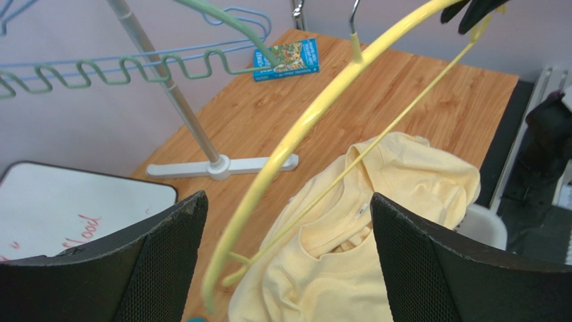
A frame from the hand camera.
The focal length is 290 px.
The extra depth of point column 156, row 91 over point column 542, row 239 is 23.5 centimeters.
